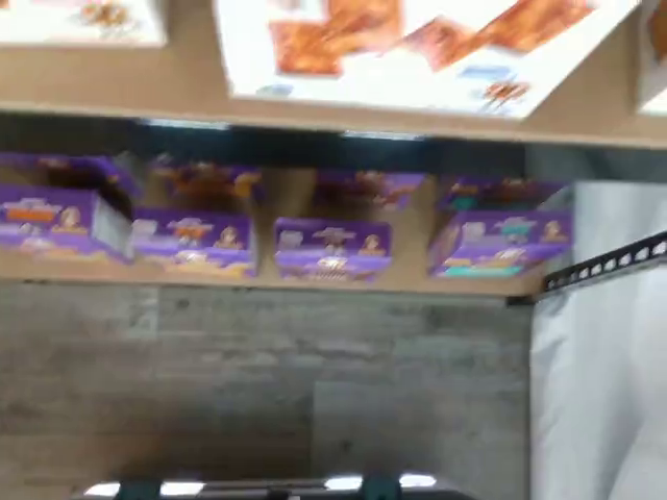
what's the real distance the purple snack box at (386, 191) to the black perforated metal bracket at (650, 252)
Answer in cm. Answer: 34.6
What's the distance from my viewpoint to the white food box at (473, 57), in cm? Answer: 24.7
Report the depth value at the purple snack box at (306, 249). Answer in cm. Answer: 75.5
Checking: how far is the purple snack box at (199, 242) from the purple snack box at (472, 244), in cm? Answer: 33.1
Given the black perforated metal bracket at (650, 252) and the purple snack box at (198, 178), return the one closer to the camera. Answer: black perforated metal bracket
